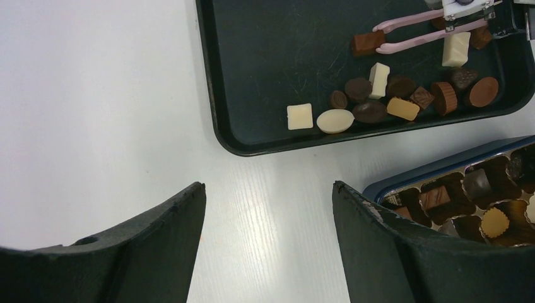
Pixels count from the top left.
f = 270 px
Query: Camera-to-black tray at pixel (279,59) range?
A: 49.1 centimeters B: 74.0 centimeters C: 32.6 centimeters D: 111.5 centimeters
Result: C
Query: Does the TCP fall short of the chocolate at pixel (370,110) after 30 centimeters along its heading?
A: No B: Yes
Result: A
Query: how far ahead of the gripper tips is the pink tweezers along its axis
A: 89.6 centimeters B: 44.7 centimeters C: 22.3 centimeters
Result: C
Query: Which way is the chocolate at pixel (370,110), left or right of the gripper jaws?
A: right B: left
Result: A
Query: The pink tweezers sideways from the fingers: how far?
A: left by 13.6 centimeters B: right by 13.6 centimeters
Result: B
